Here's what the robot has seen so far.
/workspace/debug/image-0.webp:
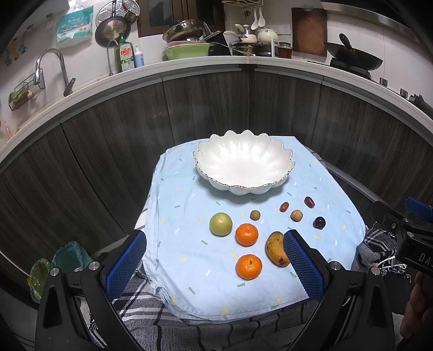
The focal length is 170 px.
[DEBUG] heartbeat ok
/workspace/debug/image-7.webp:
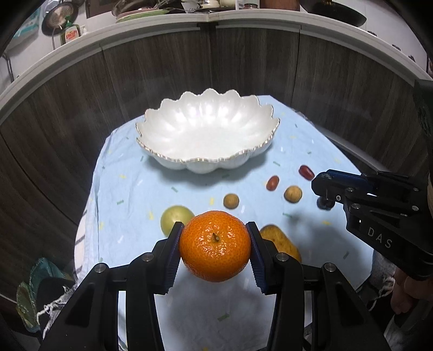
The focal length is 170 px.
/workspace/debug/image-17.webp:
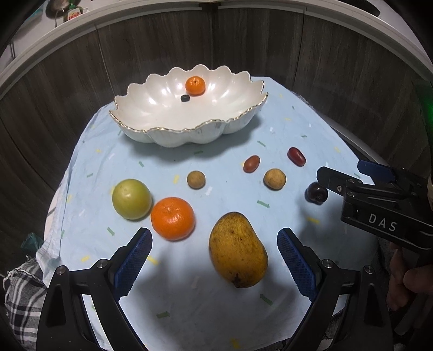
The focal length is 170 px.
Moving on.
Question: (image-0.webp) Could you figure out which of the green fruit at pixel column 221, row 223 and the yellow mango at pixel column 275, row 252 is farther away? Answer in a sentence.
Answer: I'd go with the green fruit.

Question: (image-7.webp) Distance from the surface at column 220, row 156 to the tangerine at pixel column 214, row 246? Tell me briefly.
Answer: Roughly 9.5in in a straight line.

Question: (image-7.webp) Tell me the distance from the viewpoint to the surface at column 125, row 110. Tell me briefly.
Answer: Roughly 18.4in.

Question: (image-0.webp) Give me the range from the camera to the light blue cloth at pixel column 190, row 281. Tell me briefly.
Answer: Roughly 10.5in from the viewpoint.

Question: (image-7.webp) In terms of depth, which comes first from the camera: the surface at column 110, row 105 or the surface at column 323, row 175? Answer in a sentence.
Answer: It's the surface at column 323, row 175.

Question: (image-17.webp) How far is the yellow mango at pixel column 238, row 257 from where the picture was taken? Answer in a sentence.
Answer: It's roughly 5.0in from the lens.

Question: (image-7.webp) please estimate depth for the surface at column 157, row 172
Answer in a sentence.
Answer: It's roughly 11.8in from the lens.

